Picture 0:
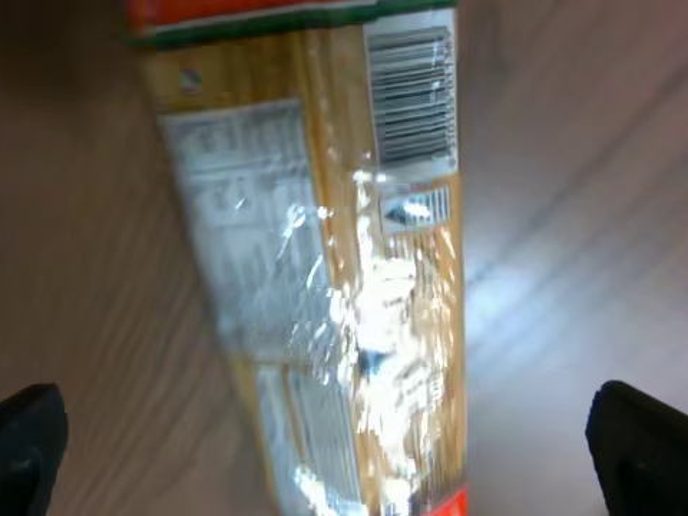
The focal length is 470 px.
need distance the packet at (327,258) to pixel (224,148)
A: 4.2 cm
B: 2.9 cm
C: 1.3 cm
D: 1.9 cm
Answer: A
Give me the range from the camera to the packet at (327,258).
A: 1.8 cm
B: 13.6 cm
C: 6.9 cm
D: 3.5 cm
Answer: B
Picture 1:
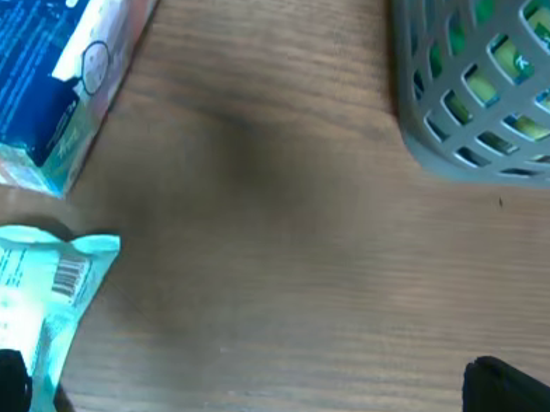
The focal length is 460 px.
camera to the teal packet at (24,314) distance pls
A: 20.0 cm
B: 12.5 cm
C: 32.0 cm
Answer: A
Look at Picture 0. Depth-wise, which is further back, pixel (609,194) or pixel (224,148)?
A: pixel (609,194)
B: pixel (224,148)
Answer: A
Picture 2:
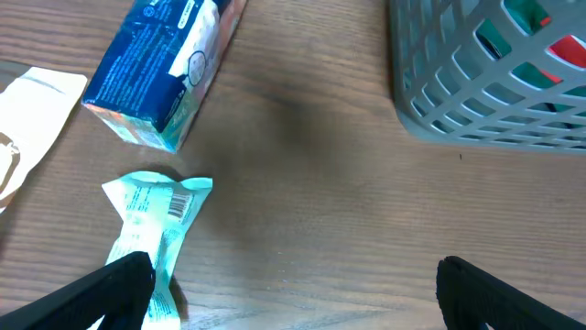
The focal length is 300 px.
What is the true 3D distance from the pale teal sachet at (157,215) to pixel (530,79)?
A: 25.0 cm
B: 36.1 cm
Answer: A
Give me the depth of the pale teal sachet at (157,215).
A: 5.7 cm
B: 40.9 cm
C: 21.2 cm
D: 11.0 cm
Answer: C
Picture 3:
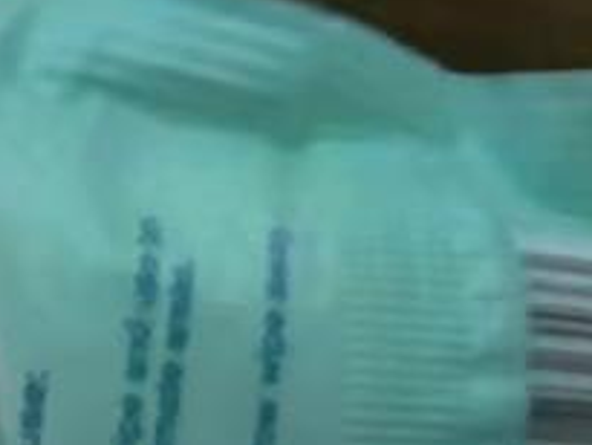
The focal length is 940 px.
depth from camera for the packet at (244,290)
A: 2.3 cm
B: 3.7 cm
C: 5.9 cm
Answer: C
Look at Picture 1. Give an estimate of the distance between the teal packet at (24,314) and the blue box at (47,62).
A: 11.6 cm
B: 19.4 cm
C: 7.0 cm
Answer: A
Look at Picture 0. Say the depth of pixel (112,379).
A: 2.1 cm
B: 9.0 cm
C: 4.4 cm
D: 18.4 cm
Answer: D
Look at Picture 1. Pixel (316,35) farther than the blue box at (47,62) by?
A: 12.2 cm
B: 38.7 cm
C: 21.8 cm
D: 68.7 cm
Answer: A
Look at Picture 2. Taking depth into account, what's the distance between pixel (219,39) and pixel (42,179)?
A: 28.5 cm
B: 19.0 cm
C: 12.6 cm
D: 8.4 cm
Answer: B
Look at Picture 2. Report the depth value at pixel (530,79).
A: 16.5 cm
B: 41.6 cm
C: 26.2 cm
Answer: A
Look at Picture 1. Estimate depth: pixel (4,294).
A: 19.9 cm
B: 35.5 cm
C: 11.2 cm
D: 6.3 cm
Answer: A
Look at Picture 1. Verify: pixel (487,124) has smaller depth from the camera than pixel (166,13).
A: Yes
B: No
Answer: A
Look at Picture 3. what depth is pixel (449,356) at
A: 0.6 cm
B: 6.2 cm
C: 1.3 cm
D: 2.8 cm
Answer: B
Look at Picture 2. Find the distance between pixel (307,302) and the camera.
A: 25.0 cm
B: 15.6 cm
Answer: A
